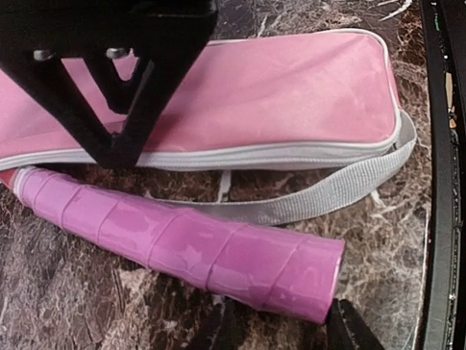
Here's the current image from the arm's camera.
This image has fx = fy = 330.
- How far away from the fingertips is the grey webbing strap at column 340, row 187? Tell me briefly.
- Looks like 6 centimeters.
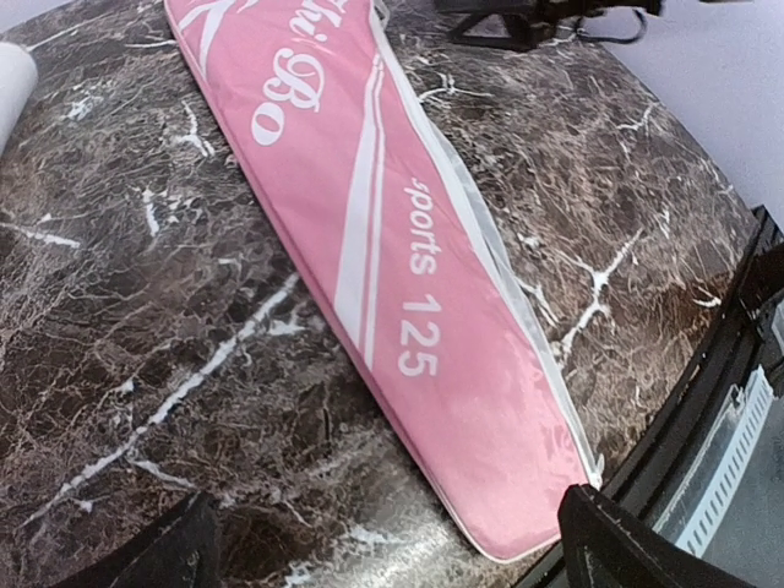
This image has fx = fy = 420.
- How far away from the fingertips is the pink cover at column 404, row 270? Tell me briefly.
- Looks like 15 centimeters.
